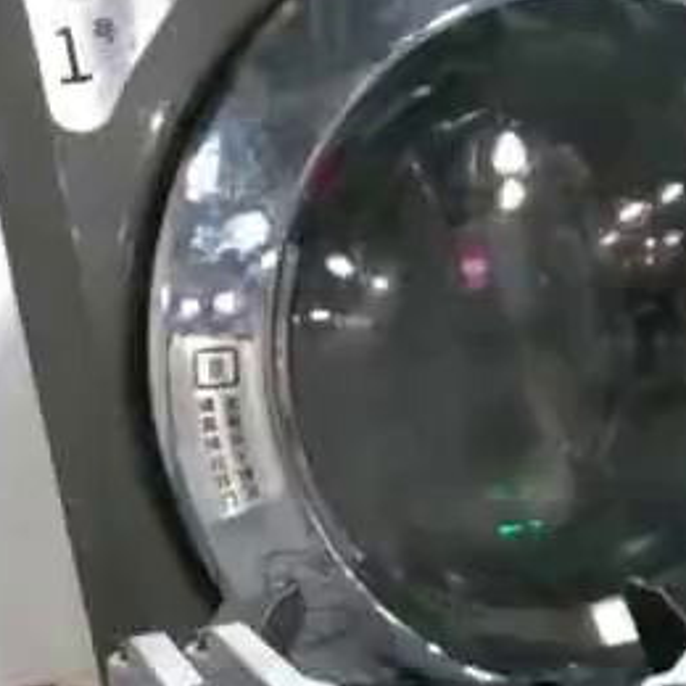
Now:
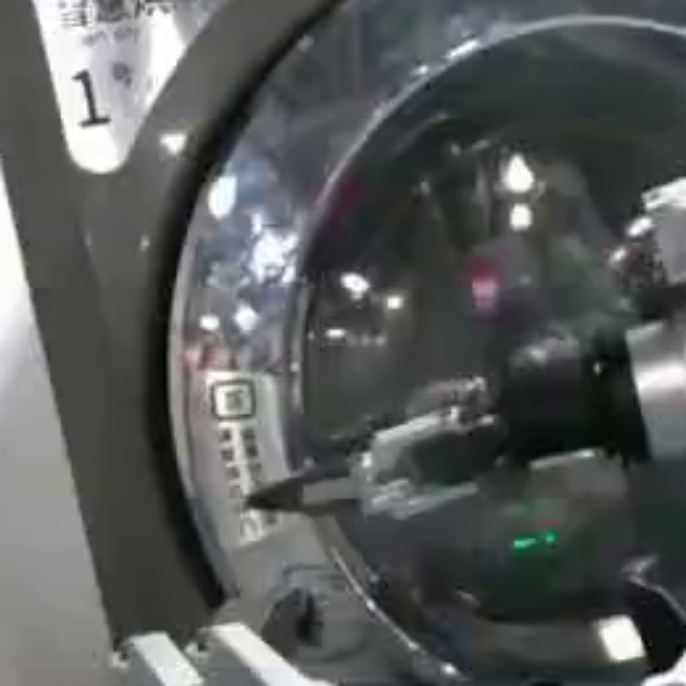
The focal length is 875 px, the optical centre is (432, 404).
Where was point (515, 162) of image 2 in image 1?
[506, 140]
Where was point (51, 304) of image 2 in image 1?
[29, 273]
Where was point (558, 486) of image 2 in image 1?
[543, 471]
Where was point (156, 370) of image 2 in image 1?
[137, 346]
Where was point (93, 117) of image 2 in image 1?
[75, 74]
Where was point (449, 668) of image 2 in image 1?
[434, 649]
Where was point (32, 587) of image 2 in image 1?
[13, 572]
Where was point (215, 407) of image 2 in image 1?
[196, 375]
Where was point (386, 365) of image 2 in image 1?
[372, 346]
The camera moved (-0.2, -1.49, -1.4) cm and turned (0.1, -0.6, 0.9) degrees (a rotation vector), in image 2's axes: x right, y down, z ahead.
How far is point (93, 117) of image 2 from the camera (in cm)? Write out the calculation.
In image 1: (75, 74)
Lens distortion: small
Without the rotation = (75, 74) rotated by (-0.1, 0.6, -0.9) degrees = (81, 83)
Shift in y = 83 - 117 = -34 px
Pixels from centre = 83 - 404 = -321 px
Depth = (focal length * move down - pixels from centre * move ahead) / shift = (875 * (-1.49) - (-321) * (-1.4)) / (-34) = (-1303.75 - 449.4) / (-34) = -1753.15 / (-34) = 51.6 cm
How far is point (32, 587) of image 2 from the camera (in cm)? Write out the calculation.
In image 1: (13, 572)
Lens distortion: small
Without the rotation = (13, 572) rotated by (-0.1, 0.6, -0.9) degrees = (27, 579)
Shift in y = 579 - 587 = -8 px, too small to triangulate
Depth: about 134.2 cm
